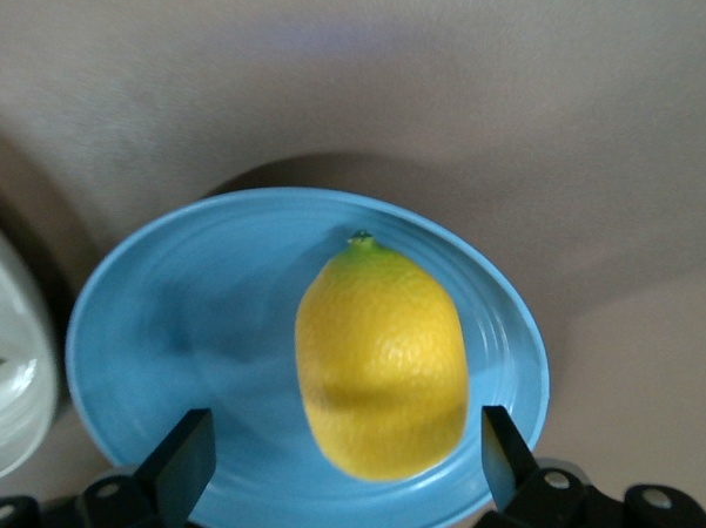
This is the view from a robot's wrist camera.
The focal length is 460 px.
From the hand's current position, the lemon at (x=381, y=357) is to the right.
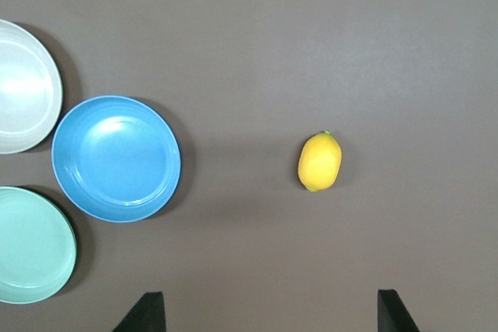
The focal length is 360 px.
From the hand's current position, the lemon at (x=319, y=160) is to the right.
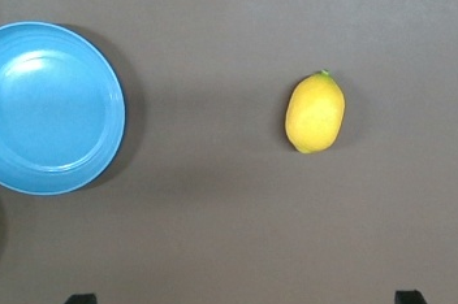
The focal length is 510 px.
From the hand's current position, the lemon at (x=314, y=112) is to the right.
